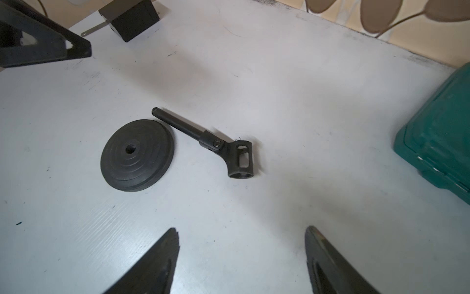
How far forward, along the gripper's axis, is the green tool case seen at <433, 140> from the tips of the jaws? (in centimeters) 11.0 centimeters
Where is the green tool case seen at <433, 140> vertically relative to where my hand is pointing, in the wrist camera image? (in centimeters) 0.7 centimeters up
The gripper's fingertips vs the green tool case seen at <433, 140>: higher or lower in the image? lower
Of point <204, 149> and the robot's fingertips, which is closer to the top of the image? point <204, 149>
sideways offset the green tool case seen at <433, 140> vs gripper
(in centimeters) 22.3 centimeters to the right
